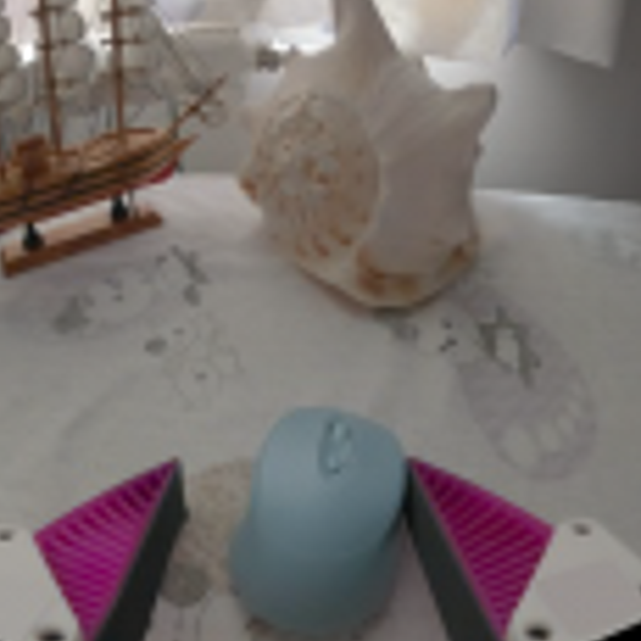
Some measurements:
**Question:** Estimate the distance that separates the surface at 543,36 and the surface at 638,593. Use cm. Just the number.
**Answer:** 65.3

**Question:** Estimate the distance that separates the surface at 86,420 and the surface at 443,454. Use cm. Just the number.
**Answer:** 17.3

**Question:** Estimate the distance that separates the surface at 337,303 and the surface at 632,30. Use cm. Just the number.
**Answer:** 63.6

**Question:** Need depth of the surface at 348,337 from the camera. Use cm. Just the number.
**Answer:** 28.0

